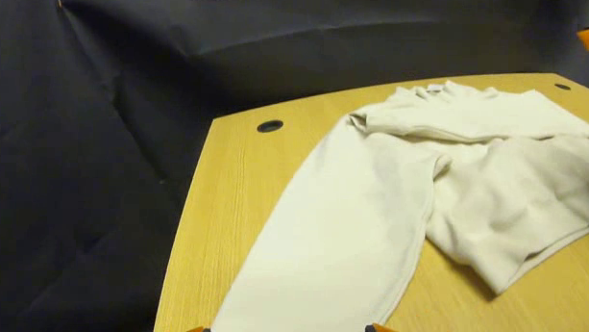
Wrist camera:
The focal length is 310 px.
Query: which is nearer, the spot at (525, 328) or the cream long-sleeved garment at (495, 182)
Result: spot at (525, 328)
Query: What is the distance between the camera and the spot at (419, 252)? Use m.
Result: 0.235
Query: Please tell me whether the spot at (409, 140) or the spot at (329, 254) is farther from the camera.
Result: spot at (409, 140)
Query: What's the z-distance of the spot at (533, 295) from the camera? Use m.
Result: 0.171
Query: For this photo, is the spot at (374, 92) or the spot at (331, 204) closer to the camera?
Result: spot at (331, 204)
